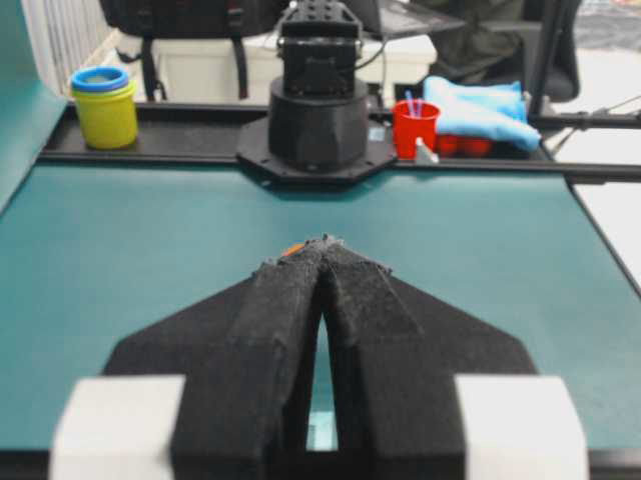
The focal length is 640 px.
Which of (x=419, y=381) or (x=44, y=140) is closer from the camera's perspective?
(x=419, y=381)

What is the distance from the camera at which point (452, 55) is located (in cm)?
182.8

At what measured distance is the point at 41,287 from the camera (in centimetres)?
56.7

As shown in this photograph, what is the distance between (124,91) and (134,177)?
11.7 cm

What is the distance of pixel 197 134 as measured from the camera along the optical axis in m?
0.853

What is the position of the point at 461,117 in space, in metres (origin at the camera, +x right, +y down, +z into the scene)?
(0.207, -0.161, 0.865)

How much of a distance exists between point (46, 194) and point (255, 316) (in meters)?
0.682

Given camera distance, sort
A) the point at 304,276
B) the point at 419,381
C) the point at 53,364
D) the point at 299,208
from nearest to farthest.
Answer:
the point at 419,381
the point at 304,276
the point at 53,364
the point at 299,208

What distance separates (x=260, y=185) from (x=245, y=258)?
5.80 inches

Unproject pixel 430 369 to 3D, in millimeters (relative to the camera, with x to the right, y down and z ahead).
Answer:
(12, 13, 64)

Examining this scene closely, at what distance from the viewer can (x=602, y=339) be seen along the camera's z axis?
0.556 meters

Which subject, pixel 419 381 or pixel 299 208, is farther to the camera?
pixel 299 208

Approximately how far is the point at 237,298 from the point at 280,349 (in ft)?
0.060

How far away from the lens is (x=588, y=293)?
23.87 inches

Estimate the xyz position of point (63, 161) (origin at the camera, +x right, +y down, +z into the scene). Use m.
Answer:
(-0.292, -0.089, 0.756)

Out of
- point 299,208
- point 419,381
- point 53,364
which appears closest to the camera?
point 419,381

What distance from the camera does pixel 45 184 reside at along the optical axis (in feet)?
2.344

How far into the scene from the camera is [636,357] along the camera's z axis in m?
0.539

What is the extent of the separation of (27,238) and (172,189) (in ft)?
0.547

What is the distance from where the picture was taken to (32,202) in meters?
0.683

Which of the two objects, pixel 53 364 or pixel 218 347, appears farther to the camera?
pixel 53 364

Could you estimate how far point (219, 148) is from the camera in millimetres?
817
